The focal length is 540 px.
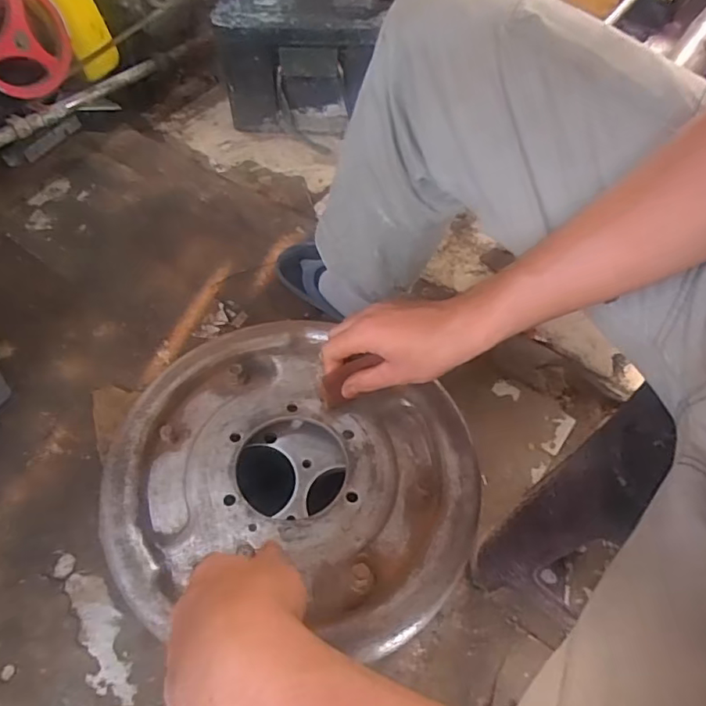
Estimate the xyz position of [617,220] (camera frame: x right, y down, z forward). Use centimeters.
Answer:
(16.7, -8.4, 35.3)

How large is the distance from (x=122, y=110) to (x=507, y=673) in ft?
4.096

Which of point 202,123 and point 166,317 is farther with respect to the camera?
point 202,123

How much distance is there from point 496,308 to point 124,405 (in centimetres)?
56.2

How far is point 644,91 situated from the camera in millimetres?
381

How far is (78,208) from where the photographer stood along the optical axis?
1.003 metres

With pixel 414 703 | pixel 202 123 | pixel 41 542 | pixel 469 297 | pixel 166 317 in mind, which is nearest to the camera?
pixel 414 703

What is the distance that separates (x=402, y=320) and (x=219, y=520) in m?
0.213

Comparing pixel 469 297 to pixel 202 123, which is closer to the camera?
pixel 469 297

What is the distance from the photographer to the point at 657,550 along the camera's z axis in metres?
0.310

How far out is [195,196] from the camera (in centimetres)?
102.4

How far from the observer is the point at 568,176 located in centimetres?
40.9

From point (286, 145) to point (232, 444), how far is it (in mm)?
870

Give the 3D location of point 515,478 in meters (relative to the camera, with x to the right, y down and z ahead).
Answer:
(0.211, 0.163, 0.721)

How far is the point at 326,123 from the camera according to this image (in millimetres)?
1156

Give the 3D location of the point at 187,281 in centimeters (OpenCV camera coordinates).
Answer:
(-28.5, -12.3, 91.5)

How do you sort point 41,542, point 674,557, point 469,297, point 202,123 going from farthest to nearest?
point 202,123 → point 41,542 → point 469,297 → point 674,557

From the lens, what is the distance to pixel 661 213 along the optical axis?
0.342 m

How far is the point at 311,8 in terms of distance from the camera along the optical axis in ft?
3.314

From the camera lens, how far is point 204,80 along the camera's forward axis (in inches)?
49.43

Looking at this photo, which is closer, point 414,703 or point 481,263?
point 414,703

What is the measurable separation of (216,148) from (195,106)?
0.554ft

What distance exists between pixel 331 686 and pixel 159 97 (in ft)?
4.348
